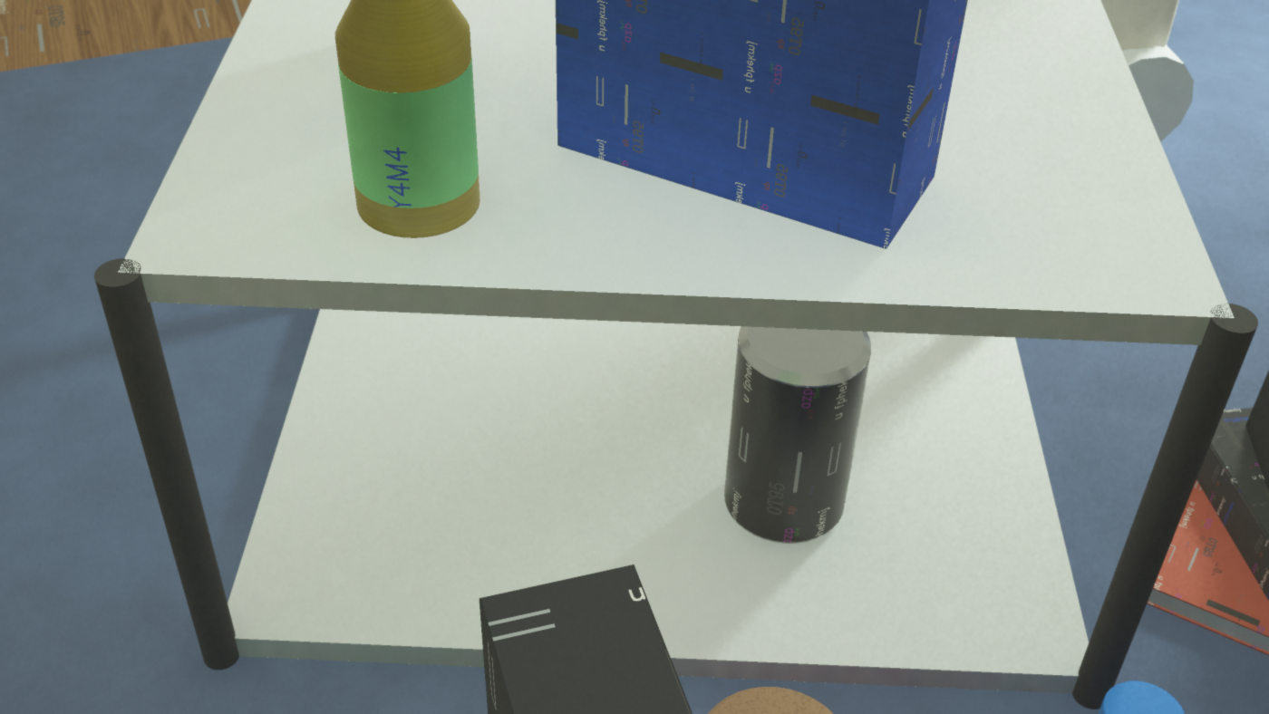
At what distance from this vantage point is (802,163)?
1.931 ft

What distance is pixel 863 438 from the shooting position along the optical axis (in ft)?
2.764

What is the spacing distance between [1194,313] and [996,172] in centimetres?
11.2

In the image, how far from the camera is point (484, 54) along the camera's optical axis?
0.705 metres

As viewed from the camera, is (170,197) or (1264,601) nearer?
(170,197)

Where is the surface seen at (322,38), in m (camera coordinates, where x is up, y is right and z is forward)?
(0.156, -0.153, 0.714)

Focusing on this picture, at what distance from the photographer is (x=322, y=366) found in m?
0.879

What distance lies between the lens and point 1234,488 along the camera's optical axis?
0.785 metres

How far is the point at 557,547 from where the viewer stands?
77.5 cm

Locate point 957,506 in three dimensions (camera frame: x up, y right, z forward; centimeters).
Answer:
(-8.3, 17.8, 80.3)

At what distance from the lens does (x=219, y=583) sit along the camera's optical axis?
0.697m

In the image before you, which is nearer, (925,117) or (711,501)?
(925,117)

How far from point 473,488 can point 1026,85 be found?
0.360 m

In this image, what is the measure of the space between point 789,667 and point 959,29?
1.060 feet

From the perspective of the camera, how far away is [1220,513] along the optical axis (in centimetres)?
80.1

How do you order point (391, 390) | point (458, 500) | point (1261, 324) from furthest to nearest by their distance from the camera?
point (1261, 324) > point (391, 390) > point (458, 500)

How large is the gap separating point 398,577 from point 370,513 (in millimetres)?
49
